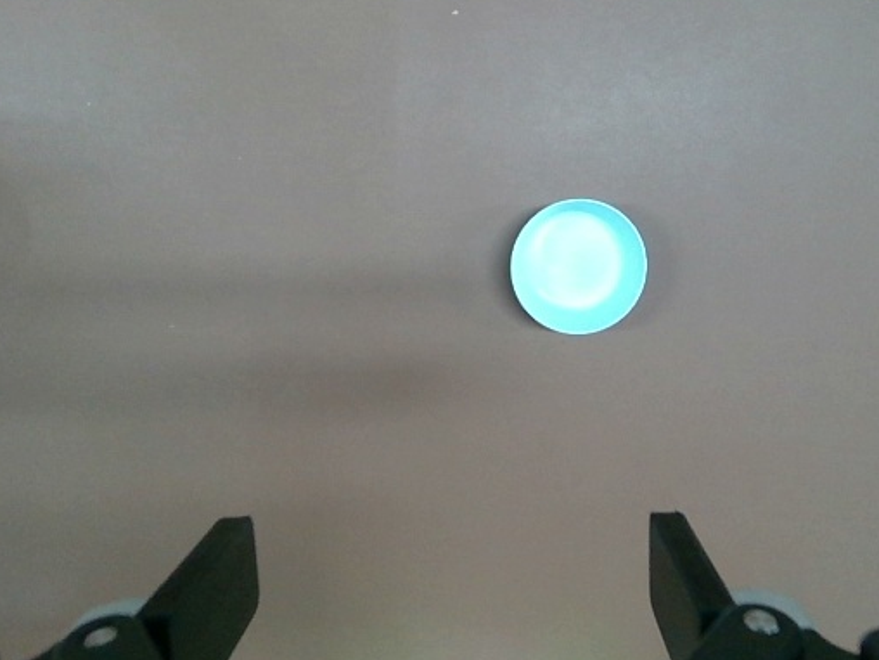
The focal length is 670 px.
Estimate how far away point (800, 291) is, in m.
0.628
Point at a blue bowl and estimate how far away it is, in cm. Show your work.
Location: (580, 253)
Opposite edges: (511, 266), (646, 266)
Size in pixels = 646 - 511 = 135 px
Physical size: about 11.8 cm
Distance = focal length * physical size / size in pixels = 670 * 11.8 / 135 = 58.6 cm
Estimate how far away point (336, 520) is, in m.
0.670
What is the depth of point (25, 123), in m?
0.608
